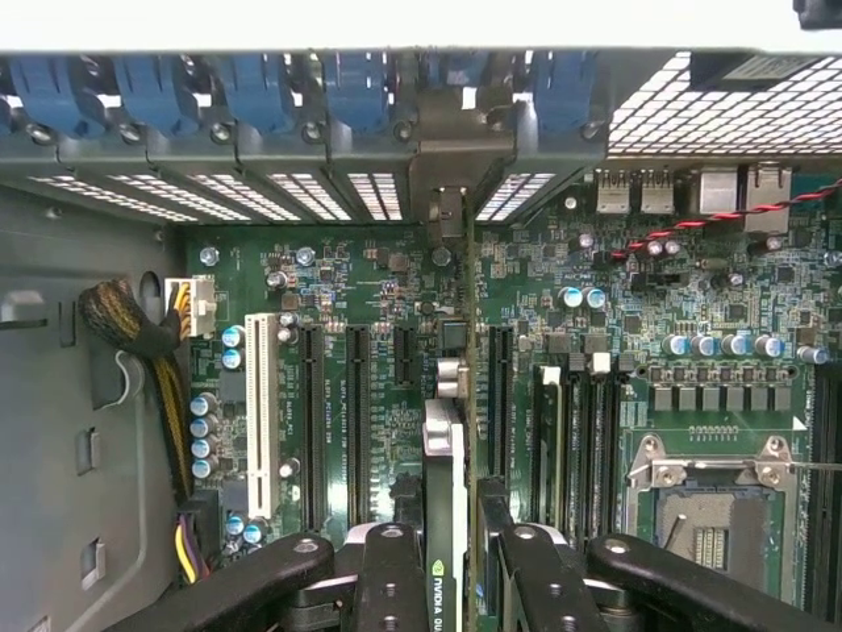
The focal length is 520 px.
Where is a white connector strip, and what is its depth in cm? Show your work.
Location: (261, 415)
Endpoints: (262, 314), (262, 518)
Size in the image = 518 − 314 = 204 px
Real size ≈ 8.5 cm
Depth = focal length × real size ÷ size in the image = 520 × 8.5 ÷ 204 = 21.7 cm
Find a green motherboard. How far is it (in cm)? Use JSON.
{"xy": [632, 303], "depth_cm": 22.5}
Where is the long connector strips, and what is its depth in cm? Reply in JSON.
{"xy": [358, 421], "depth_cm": 22.6}
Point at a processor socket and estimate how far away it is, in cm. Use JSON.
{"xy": [717, 506], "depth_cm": 22.8}
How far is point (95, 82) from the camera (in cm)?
10.8
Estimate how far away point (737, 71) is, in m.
0.088
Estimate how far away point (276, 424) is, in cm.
22.5
